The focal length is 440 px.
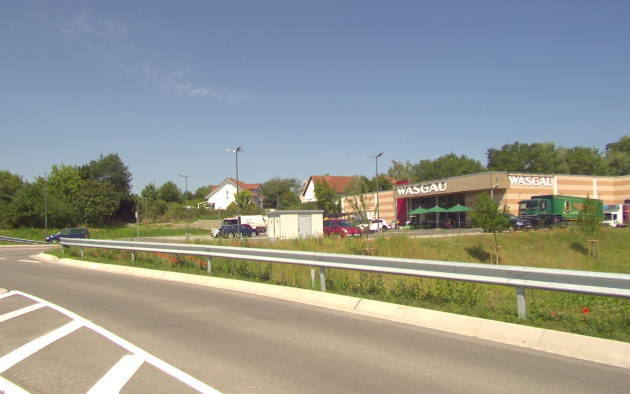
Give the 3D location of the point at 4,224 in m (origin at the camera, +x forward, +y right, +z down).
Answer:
(61.72, -46.23, 3.92)

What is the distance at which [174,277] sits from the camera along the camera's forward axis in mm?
11655

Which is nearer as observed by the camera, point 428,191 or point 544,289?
point 544,289

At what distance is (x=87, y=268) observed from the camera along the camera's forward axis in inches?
571

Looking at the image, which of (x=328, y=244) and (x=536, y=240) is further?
(x=536, y=240)

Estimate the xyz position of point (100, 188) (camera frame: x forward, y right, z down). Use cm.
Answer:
(7331, -3691, -147)

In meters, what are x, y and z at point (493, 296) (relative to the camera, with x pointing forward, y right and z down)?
(23.95, 9.15, 5.01)

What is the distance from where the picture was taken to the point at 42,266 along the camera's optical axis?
14847 millimetres

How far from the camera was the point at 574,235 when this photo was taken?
38.6 m

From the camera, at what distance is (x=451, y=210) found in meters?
57.3

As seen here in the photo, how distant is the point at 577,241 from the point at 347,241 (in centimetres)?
2099

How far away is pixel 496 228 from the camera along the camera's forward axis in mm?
29348

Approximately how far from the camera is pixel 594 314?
2121 cm

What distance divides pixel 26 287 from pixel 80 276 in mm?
2259

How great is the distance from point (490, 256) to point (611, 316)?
30.7 feet

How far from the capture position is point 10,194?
72.5 metres

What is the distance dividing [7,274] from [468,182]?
175 ft

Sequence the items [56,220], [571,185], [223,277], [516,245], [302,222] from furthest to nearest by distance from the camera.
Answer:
[56,220], [571,185], [516,245], [302,222], [223,277]

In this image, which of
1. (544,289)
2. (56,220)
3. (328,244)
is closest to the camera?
(544,289)

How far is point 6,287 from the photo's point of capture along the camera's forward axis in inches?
372

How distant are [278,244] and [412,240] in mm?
9320

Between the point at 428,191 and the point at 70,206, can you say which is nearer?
the point at 428,191

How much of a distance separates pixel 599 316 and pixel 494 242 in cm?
1350
